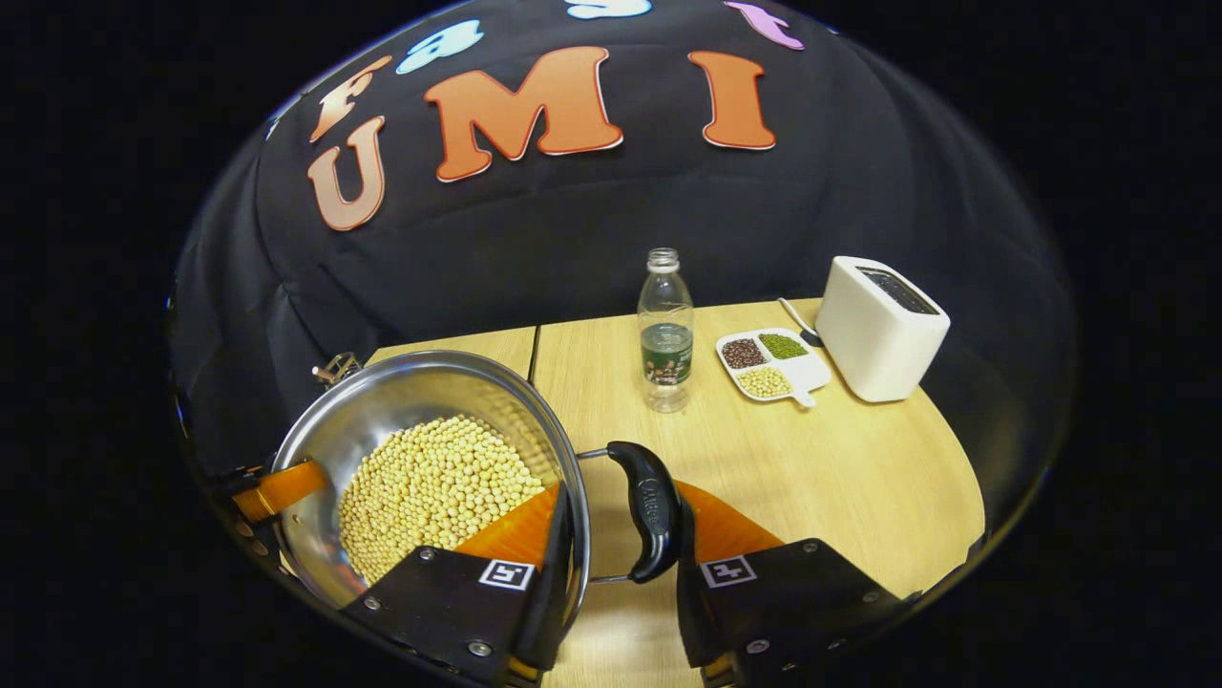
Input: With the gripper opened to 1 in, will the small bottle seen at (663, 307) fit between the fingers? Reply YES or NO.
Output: NO.
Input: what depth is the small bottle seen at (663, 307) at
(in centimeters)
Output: 28.7
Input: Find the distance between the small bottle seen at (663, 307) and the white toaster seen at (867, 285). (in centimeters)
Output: 29.4
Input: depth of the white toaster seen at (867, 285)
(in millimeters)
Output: 293
